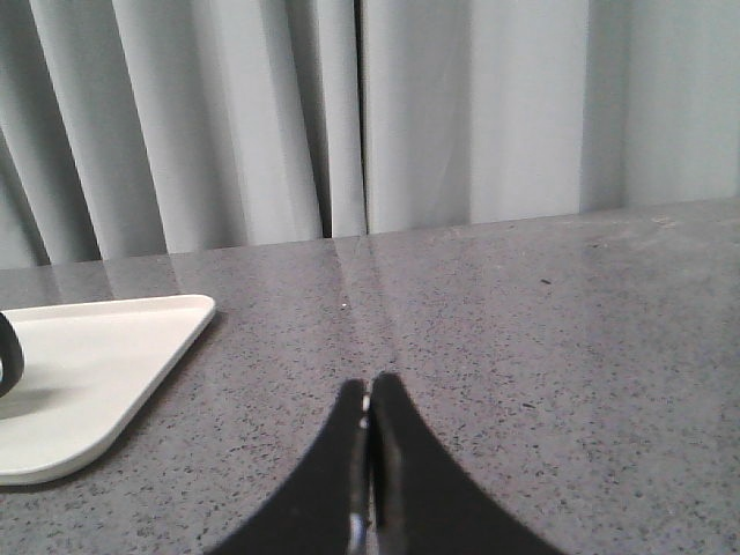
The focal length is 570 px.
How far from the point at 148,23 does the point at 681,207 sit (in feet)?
1.956

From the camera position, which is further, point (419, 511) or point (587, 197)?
point (587, 197)

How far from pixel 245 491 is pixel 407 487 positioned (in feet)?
0.697

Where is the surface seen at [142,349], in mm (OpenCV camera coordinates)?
(-164, 63, 421)

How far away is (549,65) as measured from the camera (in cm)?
59.4

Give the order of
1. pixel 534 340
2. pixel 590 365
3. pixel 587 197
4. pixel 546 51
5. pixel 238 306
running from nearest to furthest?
pixel 590 365 → pixel 534 340 → pixel 238 306 → pixel 546 51 → pixel 587 197

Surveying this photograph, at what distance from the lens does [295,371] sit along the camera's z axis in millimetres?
366

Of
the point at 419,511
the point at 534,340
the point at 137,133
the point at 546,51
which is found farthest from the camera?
the point at 137,133

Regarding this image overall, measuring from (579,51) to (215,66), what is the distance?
0.385 meters

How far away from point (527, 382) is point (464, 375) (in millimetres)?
37

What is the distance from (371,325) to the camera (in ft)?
1.376

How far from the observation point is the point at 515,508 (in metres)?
0.234

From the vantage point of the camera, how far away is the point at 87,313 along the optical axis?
493 mm

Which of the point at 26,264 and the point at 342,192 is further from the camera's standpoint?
the point at 26,264

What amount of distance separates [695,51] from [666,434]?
0.495m

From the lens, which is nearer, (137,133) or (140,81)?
(140,81)

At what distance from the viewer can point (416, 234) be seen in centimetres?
63.3

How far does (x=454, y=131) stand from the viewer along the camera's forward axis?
25.63 inches

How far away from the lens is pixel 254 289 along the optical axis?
52.4 centimetres

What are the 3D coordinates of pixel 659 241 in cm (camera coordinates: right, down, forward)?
(26.6, -2.1, 52.0)

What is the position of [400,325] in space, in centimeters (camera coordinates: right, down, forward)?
(2.5, 4.5, 41.4)

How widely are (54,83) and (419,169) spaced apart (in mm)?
409

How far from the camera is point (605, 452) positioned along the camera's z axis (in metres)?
0.260
